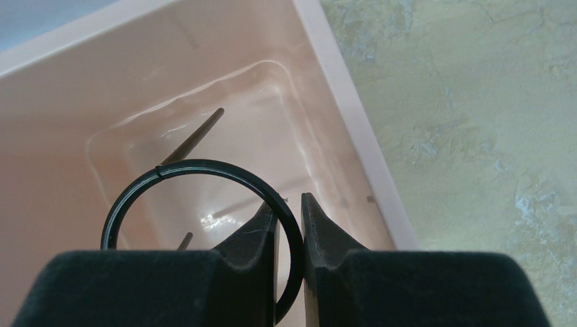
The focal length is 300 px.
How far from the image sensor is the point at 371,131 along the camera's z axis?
0.449 ft

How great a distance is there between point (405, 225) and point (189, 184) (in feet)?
0.682

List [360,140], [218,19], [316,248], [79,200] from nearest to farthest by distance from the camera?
1. [316,248]
2. [360,140]
3. [218,19]
4. [79,200]

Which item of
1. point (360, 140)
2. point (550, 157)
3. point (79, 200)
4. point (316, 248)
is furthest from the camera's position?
point (550, 157)

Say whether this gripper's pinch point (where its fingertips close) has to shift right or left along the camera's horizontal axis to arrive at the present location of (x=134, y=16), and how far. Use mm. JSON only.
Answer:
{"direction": "left", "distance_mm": 73}

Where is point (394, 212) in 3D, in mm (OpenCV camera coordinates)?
(47, 21, 139)

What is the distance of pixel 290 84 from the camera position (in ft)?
0.850

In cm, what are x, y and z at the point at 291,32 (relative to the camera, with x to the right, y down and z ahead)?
(-0.1, -7.5, 16.2)

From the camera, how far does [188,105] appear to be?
0.258 m

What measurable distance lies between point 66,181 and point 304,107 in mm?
185

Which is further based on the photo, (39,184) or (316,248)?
(39,184)

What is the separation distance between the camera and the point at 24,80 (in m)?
0.146

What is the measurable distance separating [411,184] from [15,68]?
29.1cm

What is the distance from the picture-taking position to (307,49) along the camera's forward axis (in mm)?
148

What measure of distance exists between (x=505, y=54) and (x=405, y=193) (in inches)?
6.40

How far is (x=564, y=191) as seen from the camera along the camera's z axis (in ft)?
0.928

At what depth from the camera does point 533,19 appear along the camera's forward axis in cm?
27.7

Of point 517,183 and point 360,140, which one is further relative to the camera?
point 517,183

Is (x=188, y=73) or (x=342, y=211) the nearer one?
(x=188, y=73)

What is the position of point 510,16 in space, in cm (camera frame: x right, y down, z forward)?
(20.5, -14.4, 27.7)

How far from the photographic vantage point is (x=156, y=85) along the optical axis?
208 millimetres

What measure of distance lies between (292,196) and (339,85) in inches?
6.30

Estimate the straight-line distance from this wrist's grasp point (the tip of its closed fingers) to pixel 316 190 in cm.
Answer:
13.3

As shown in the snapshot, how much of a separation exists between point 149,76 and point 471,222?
0.998 feet

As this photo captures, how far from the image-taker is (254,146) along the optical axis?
280 mm

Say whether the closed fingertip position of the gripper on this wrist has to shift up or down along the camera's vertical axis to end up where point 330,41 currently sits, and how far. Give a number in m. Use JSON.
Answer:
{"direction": "up", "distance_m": 0.073}

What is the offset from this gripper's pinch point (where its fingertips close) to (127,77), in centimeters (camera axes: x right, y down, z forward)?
(-10.2, -7.2, 3.2)
